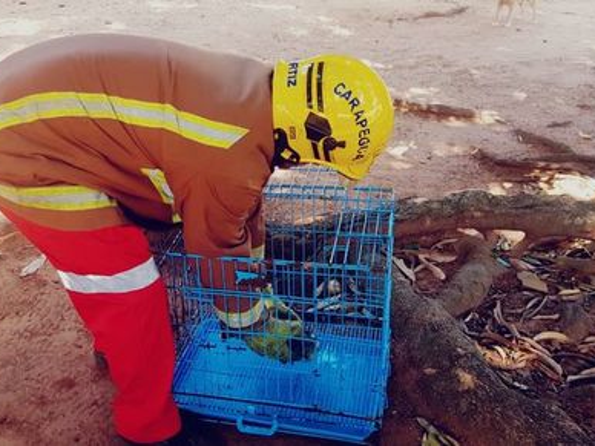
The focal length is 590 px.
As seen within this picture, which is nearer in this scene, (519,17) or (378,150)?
(378,150)

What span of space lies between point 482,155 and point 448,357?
3235 mm

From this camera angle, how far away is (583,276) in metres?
3.47

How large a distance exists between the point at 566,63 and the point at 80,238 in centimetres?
826

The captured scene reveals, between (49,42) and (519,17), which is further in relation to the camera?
(519,17)

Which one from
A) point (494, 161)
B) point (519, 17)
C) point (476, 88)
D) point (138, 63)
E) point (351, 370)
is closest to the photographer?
point (138, 63)

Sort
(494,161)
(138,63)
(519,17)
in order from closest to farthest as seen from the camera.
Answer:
(138,63)
(494,161)
(519,17)

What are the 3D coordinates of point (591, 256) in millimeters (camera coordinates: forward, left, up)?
(3620, -1789, -206)

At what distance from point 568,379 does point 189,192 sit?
2040 millimetres

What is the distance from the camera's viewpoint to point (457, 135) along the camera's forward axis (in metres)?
5.92

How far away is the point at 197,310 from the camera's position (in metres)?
3.00

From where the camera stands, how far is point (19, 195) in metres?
2.10

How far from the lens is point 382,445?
2.58m

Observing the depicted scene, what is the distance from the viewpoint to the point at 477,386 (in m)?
2.45

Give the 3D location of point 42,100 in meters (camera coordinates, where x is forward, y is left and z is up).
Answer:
(2.02, 0.88, 0.42)

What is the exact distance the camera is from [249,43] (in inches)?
353

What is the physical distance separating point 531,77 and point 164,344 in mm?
7021

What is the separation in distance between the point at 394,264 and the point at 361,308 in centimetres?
69

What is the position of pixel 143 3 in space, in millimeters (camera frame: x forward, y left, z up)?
(11103, 2913, 4141)

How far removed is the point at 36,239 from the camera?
2221 mm

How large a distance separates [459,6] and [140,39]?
11.7 metres

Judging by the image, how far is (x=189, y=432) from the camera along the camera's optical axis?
2.57m

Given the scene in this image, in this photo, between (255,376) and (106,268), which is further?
(255,376)
